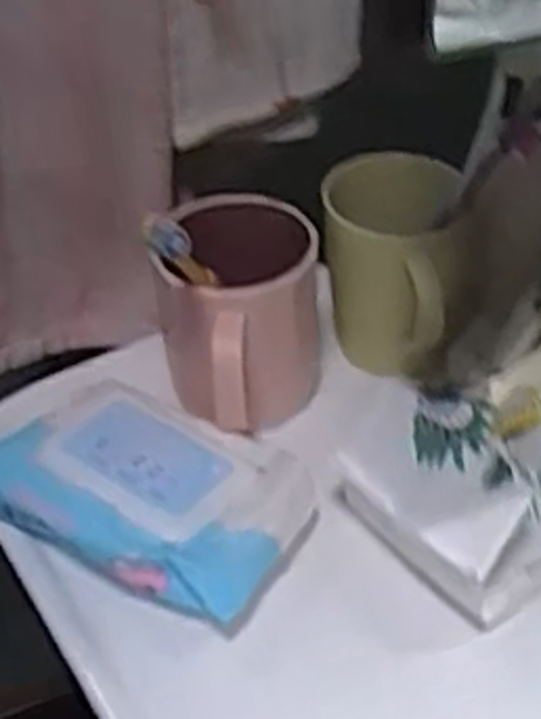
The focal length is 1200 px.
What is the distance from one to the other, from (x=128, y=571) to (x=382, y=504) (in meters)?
0.118

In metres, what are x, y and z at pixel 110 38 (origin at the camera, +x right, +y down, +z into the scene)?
(-0.081, -0.164, 0.618)

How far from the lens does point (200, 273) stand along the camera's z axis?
1.919 feet

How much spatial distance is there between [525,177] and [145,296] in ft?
0.758

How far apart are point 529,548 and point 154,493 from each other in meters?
0.179

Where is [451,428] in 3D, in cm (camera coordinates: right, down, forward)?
(8.2, 3.1, 54.0)

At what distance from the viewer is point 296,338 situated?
61.5 cm

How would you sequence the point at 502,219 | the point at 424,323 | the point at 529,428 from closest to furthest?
the point at 529,428, the point at 424,323, the point at 502,219

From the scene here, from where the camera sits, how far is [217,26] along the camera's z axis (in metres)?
0.648

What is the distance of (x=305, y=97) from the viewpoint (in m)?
0.700

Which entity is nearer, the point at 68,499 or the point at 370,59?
the point at 68,499

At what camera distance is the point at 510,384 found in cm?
52.2

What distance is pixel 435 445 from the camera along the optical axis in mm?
548

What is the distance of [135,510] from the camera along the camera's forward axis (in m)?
0.553

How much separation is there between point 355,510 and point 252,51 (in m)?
0.261

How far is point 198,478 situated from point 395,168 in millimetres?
205

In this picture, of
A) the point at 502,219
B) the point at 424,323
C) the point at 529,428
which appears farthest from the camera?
the point at 502,219

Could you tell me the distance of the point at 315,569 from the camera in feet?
1.940

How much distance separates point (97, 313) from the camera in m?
0.721

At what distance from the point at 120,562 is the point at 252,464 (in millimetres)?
78

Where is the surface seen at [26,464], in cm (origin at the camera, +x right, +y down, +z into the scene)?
(-11.5, 5.0, 59.2)

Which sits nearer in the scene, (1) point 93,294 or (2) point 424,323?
(2) point 424,323

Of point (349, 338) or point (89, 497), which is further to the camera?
point (349, 338)
